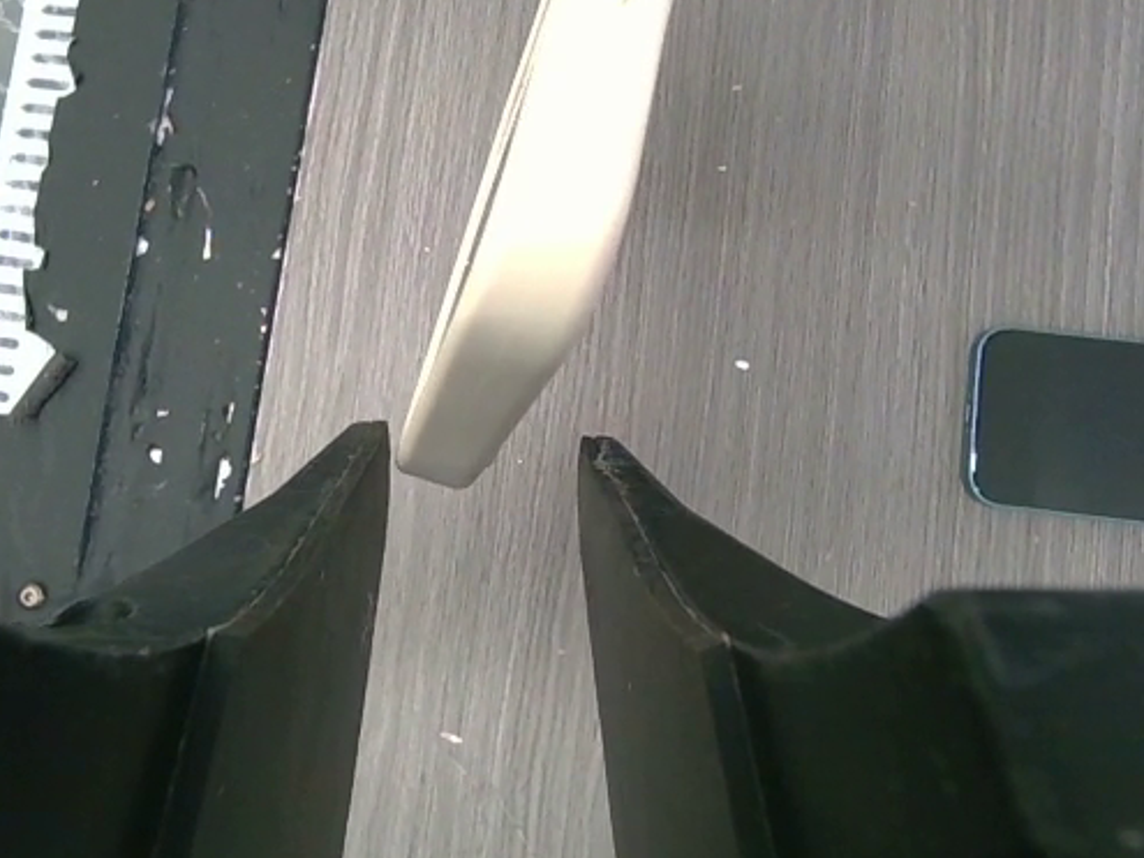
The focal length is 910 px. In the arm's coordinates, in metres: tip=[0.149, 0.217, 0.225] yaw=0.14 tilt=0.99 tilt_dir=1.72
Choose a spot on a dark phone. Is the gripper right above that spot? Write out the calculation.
Dark phone: at (1101, 429)
Going straight down, the gripper lands at: (478, 457)
Error right in the picture ≈ 0.238 m
Error up in the picture ≈ 0.013 m
Picture right, in the arm's axes = (cos(yaw), sin(yaw)) = (cos(0.14), sin(0.14)) = (0.990, 0.140)
Picture up, in the arm's axes = (-sin(yaw), cos(yaw)) = (-0.140, 0.990)
Move = error right × picture right + error up × picture up = 0.238 × (0.990, 0.140) + 0.013 × (-0.140, 0.990) = (0.234, 0.046) m
Target = tip + move = (0.149, 0.217) + (0.234, 0.046) = (0.383, 0.263) m
Length of the move = √(0.234² + 0.046²) = 0.238 m
Lined up (within 0.02 m)? 0.238 ≥ 0.02, so no
